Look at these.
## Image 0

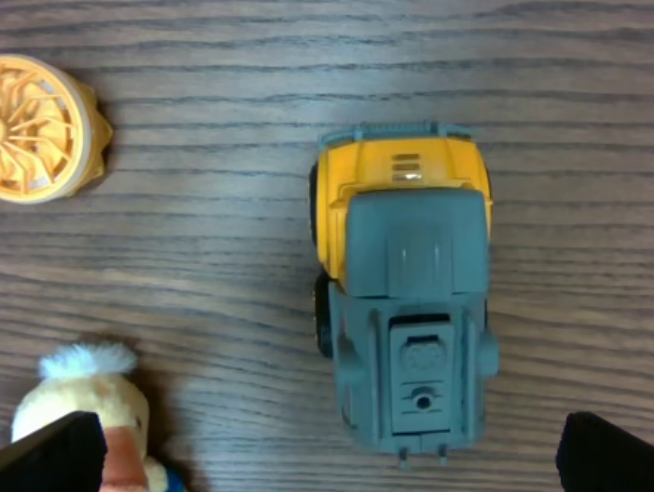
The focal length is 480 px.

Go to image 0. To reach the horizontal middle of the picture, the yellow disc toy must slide right.
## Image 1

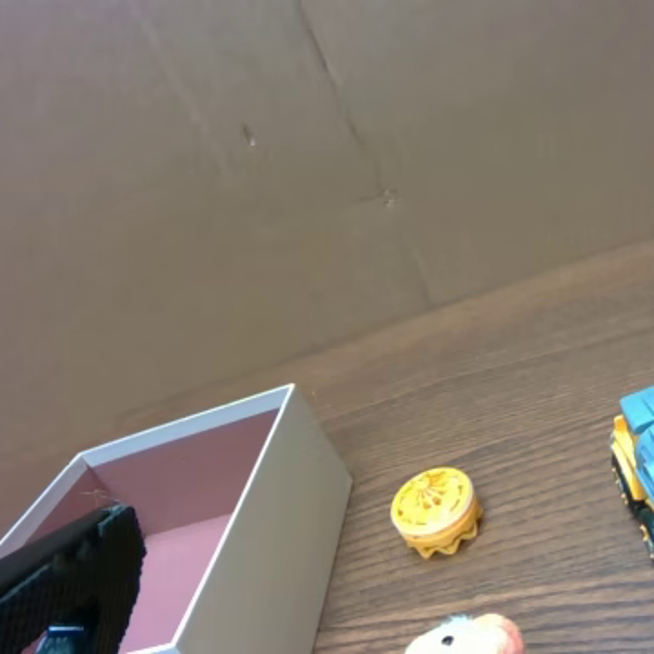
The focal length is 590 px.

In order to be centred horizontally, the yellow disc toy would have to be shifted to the left.
